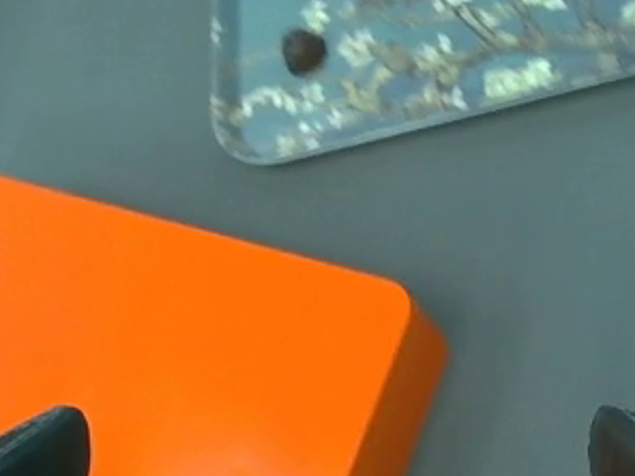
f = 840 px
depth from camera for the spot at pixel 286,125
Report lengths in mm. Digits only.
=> 530
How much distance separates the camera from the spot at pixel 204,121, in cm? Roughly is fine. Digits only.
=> 56
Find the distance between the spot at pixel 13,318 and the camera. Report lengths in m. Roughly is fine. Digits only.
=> 0.47
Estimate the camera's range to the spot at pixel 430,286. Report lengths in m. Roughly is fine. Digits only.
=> 0.45
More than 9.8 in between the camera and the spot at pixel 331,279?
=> Yes
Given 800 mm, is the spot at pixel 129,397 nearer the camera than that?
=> Yes
